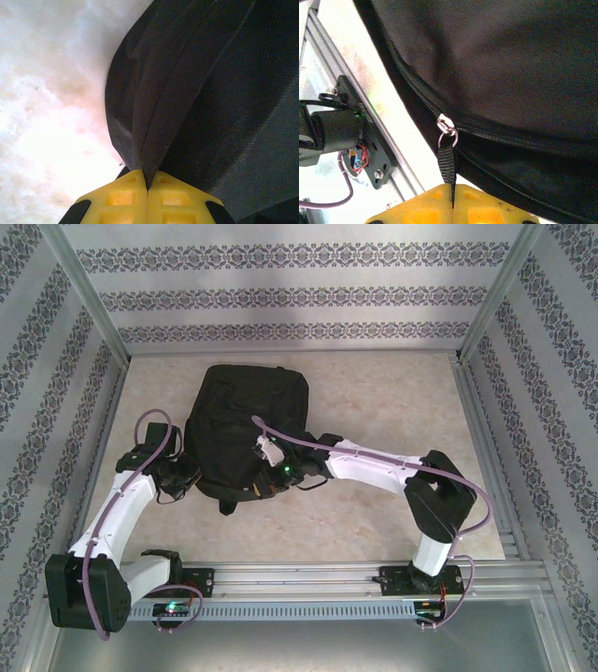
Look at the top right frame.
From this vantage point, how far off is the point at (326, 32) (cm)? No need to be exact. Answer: 43 cm from the camera.
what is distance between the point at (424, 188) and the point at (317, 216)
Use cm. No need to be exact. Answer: They're about 44 cm apart.
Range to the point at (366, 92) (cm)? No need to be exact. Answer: I'd estimate 34 cm.
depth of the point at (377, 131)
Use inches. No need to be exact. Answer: Roughly 13 in from the viewpoint.
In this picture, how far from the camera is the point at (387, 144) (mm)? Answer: Estimated at 314 mm.
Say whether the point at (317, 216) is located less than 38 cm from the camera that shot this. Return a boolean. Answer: False
